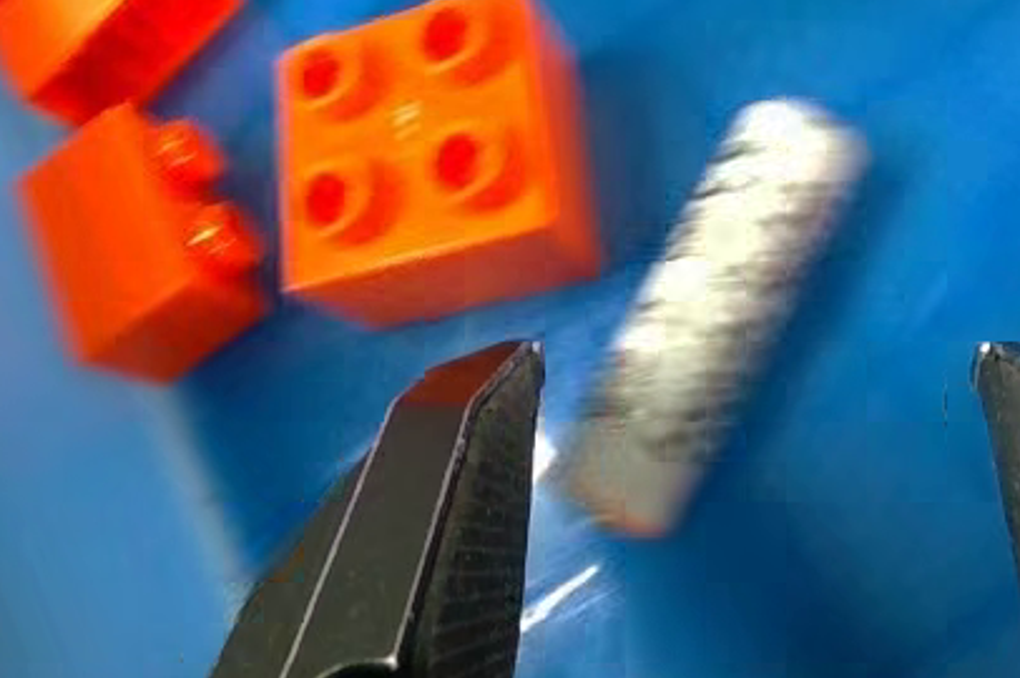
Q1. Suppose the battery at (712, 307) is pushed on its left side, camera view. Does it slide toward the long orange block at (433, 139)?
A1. no

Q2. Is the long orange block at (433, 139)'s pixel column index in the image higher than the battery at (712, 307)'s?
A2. no

